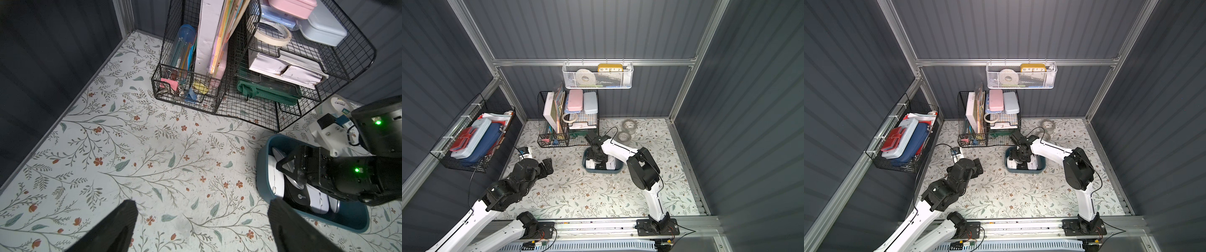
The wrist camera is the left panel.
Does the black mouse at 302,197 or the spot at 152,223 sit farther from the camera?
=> the black mouse at 302,197
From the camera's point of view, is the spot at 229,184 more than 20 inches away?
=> no
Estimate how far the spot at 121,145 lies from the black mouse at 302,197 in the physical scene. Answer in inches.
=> roughly 17.5 inches
